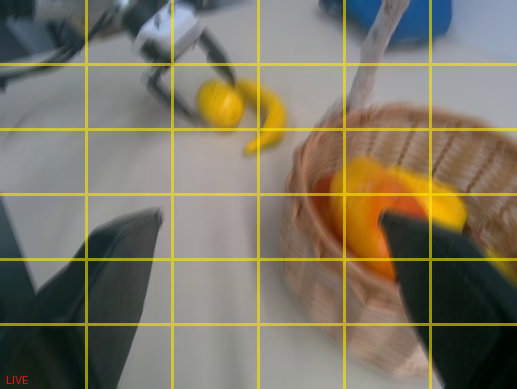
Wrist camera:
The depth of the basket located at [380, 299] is 17.0cm.
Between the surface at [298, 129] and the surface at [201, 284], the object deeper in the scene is the surface at [298, 129].
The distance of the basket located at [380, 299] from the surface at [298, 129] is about 28.9cm.
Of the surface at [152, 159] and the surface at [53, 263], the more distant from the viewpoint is the surface at [152, 159].
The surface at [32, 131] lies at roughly 42.9cm from the camera.
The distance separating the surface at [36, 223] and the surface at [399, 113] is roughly 37.0cm.
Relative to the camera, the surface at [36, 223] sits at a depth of 32.4cm.
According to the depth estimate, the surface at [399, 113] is 27.7cm from the camera.
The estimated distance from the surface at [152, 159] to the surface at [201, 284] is 17.9cm.
